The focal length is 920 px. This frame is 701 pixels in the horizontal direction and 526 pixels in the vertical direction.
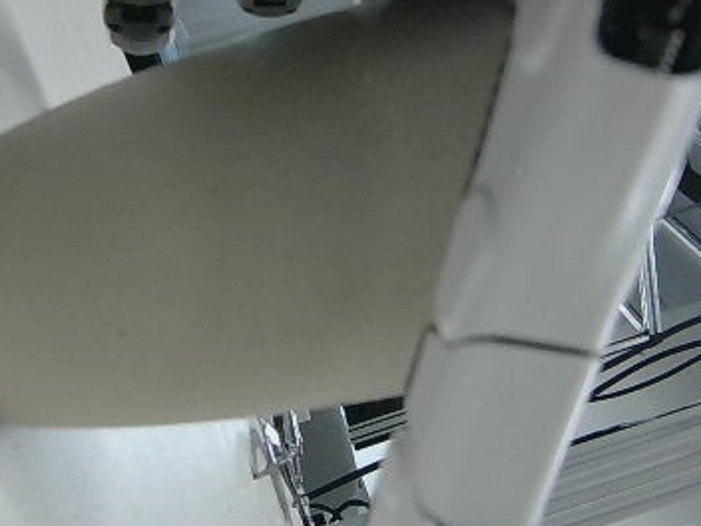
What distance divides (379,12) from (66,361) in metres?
0.082

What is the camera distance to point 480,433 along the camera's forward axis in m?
0.132

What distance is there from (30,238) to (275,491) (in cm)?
50.1

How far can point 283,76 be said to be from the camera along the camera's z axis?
157 millimetres

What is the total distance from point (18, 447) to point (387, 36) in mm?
108

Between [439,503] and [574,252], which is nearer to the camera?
[574,252]

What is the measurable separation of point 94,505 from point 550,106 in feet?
0.510

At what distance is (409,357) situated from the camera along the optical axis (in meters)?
0.165

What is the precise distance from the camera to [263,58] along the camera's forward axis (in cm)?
16.0

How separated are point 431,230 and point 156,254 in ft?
0.152

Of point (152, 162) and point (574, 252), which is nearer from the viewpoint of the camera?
point (574, 252)

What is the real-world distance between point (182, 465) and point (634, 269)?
244 mm

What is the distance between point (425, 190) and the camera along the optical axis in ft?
0.508

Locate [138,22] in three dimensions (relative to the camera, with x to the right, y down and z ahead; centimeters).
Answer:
(-5.2, -5.9, 21.9)

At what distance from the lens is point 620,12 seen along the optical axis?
4.57 inches

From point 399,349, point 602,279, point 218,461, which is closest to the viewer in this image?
point 602,279

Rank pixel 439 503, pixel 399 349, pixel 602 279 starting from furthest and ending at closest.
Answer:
pixel 399 349 → pixel 439 503 → pixel 602 279

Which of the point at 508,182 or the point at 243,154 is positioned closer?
the point at 508,182

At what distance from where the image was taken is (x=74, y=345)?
0.512 feet

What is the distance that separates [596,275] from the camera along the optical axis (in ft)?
0.376

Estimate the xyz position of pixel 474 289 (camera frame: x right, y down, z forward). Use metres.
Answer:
(0.016, 0.003, 0.120)

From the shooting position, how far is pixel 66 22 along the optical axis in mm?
370

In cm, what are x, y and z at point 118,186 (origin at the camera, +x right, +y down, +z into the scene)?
(-3.9, -1.3, 15.3)
